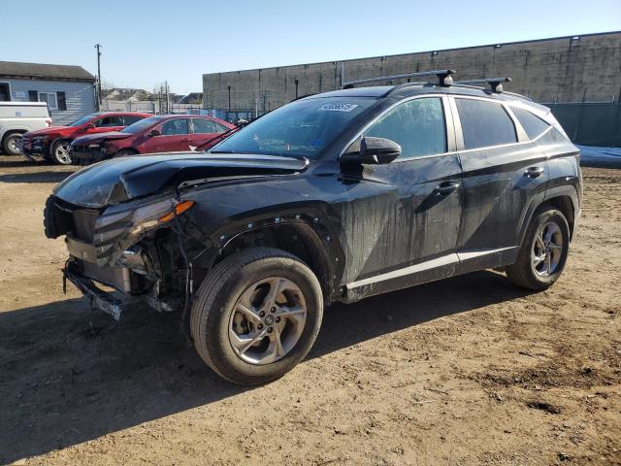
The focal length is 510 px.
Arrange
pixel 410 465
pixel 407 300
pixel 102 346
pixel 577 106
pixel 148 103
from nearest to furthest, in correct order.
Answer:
1. pixel 410 465
2. pixel 102 346
3. pixel 407 300
4. pixel 577 106
5. pixel 148 103

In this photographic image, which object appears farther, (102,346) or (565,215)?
(565,215)

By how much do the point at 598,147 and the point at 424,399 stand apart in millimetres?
25867

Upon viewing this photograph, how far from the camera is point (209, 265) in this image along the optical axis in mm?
3135

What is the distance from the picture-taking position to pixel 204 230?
2.97 meters

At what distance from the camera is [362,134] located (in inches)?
148

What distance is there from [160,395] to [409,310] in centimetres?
239

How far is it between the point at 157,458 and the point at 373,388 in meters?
1.39

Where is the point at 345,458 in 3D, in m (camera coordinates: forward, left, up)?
(2.63, -0.18, -1.16)

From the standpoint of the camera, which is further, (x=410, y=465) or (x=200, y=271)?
(x=200, y=271)

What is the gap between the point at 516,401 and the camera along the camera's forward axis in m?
3.20

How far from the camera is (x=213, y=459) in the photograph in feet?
8.62

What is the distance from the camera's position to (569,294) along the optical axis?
202 inches

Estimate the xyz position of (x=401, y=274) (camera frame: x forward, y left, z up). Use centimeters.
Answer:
(389, -69, -31)

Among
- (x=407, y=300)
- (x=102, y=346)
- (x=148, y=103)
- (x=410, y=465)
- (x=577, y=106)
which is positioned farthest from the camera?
(x=148, y=103)

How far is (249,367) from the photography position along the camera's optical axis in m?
3.22

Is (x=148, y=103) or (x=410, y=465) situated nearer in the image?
(x=410, y=465)

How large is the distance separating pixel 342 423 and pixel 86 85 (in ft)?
117

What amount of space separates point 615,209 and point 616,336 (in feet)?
22.0

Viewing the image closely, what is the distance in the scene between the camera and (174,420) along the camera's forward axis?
2965 millimetres

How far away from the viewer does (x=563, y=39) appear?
3447 centimetres

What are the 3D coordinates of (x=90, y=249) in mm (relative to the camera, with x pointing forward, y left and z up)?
(3346, 1433, -111)

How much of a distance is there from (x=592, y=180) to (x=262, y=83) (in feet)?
150
